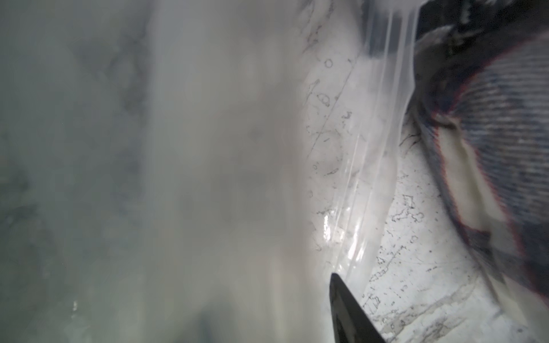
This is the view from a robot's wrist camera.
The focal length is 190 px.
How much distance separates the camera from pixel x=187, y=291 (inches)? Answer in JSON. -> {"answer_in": 5.0}
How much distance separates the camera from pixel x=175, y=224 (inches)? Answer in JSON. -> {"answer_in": 4.8}
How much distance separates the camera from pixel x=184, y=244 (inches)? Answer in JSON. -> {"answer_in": 4.9}
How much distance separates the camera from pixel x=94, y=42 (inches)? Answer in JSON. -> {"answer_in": 4.3}
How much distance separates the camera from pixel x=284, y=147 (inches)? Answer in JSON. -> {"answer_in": 4.9}
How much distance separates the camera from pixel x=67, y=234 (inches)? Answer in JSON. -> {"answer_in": 4.6}
